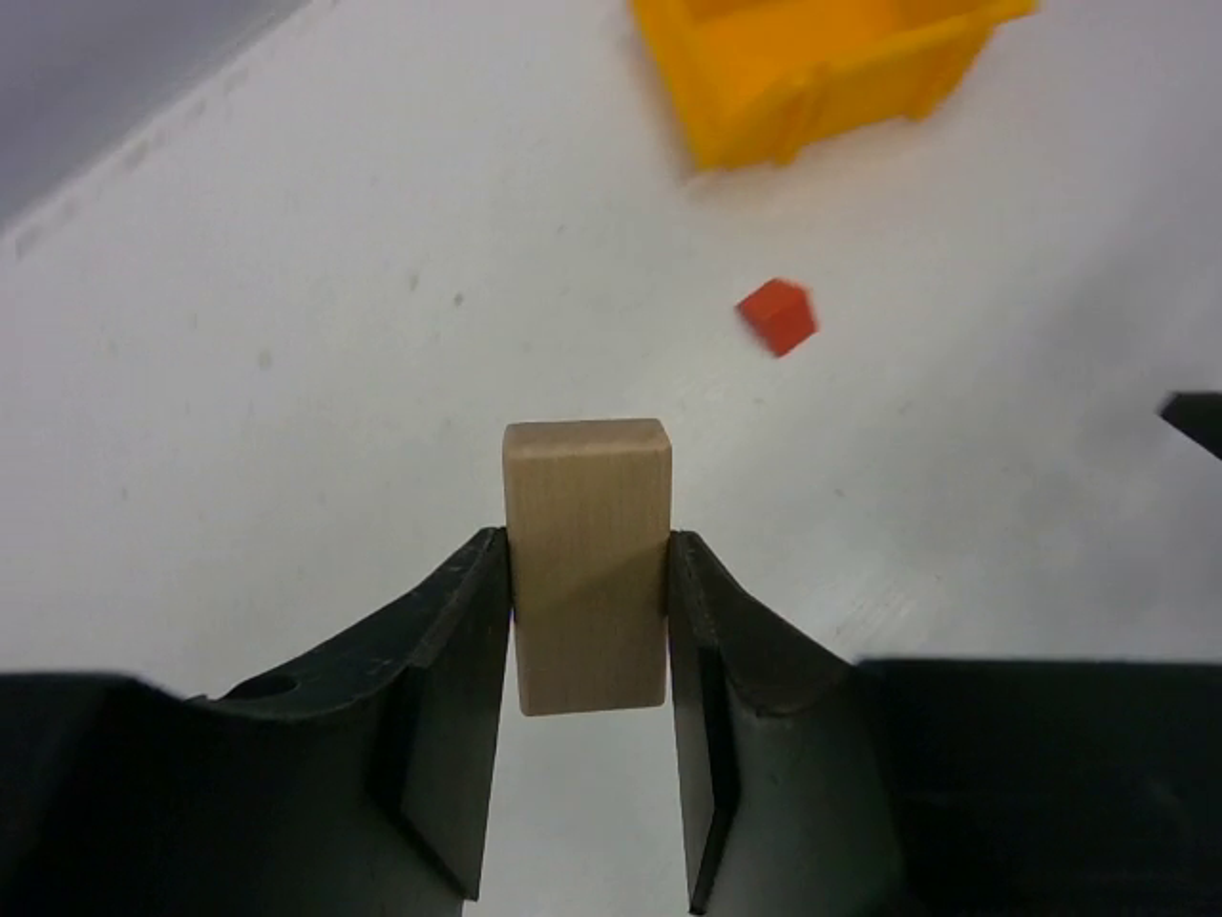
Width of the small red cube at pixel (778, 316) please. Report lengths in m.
That'd be about 0.037 m.
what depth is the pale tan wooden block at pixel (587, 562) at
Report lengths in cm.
14.0 cm from the camera.
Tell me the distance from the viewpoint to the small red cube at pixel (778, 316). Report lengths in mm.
About 401 mm.
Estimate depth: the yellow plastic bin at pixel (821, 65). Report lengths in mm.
Roughly 359 mm from the viewpoint.
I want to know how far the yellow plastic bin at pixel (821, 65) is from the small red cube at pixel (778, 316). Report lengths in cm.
It's about 12.2 cm.
